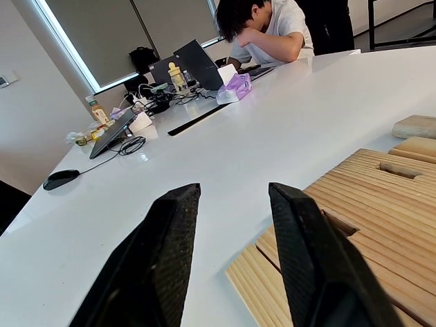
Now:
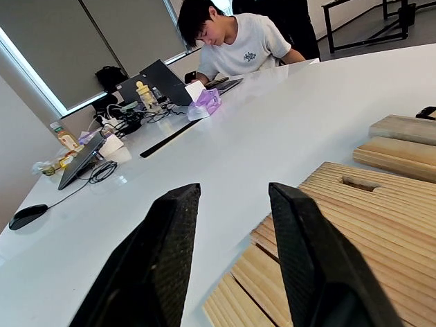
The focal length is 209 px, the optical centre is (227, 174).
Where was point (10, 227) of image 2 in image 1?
[44, 187]
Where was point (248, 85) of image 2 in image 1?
[280, 73]
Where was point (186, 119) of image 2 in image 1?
[214, 103]
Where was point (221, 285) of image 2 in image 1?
[245, 253]
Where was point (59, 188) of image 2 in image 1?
[90, 157]
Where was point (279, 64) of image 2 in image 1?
[315, 53]
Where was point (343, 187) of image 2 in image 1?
[381, 173]
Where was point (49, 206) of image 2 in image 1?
[81, 172]
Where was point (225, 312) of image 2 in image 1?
[248, 276]
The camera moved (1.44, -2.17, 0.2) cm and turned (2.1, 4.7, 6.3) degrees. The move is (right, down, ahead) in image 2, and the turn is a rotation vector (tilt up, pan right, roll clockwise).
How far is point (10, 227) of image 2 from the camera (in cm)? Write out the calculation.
In image 1: (44, 187)
Lens distortion: small
With the camera's turn undone = (44, 187) rotated by (-2.1, -4.7, -6.3) degrees = (14, 219)
Parallax in y = 219 - 227 = -8 px, too small to triangulate
Depth ≈ 58.7 cm
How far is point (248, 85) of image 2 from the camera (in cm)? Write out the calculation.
In image 1: (280, 73)
Lens distortion: small
With the camera's turn undone = (280, 73) rotated by (-2.1, -4.7, -6.3) degrees = (251, 80)
Parallax in y = 80 - 85 = -5 px, too small to triangulate
Depth ≈ 85.3 cm
